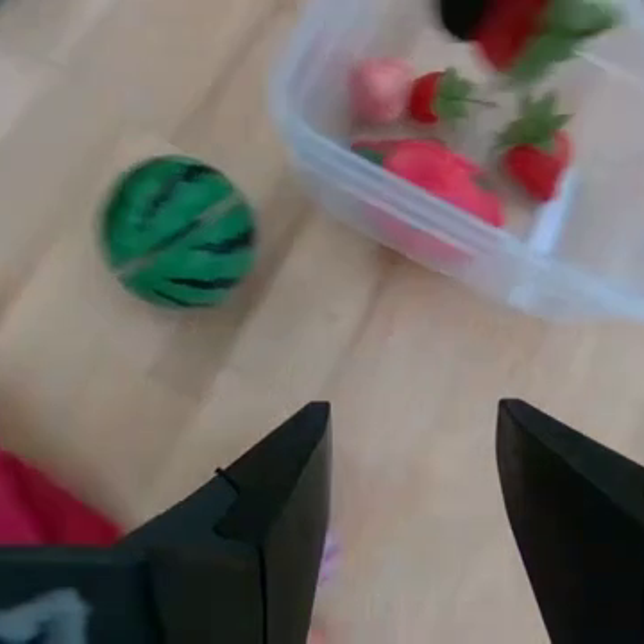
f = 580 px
### The striped watermelon ball near column 177, row 233 sits on which side of the fingers, left or right?
Left.

### hand lined up w/ the small strawberry near column 535, row 144 to within 2 inches?
No.

### Which horizontal and vertical shift centers the end effector on the pink ball near column 380, row 74? Don't use digits.
Zero inches to the left / three inches up.

### How far should I advance the hand so its fingertips are level with the pink ball near column 380, row 74? Don't use digits.
Eight inches.

